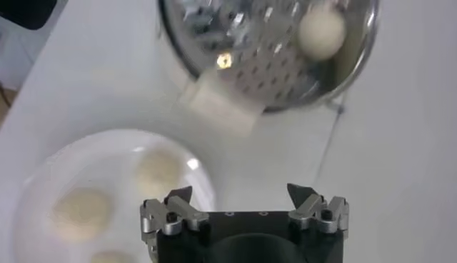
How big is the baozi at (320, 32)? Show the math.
Actual size ≈ 7.2 cm
Edges: (304, 16), (338, 50)
Apparent size = sqrt((338 - 304)^2 + (50 - 16)^2) = 48 px
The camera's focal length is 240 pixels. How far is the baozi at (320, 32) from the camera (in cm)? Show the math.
Depth = focal length * actual size / apparent size = 240 * 7.2 / 48 = 36.0 cm
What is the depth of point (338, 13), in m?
0.348
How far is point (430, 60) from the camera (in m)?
0.683
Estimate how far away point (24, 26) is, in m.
0.756
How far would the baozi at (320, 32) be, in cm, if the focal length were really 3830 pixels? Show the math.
Depth = focal length * actual size / apparent size = 3830 * 7.2 / 48 = 574.5 cm
